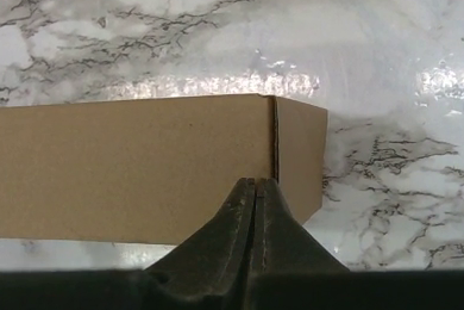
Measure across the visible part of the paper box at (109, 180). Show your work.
True span ≈ 4.9 cm
Edges: (106, 102), (113, 240)
Apparent span = √((113 − 106)² + (240 − 102)²) = 138 px
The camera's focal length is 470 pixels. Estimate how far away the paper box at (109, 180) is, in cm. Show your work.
Distance = focal length × true span / apparent span = 470 × 4.9 / 138 = 16.7 cm
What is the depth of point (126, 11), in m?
0.27
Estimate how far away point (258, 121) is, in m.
0.15
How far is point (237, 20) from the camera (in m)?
0.25
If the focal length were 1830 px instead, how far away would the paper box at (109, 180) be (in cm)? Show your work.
Distance = focal length × true span / apparent span = 1830 × 4.9 / 138 = 65.0 cm
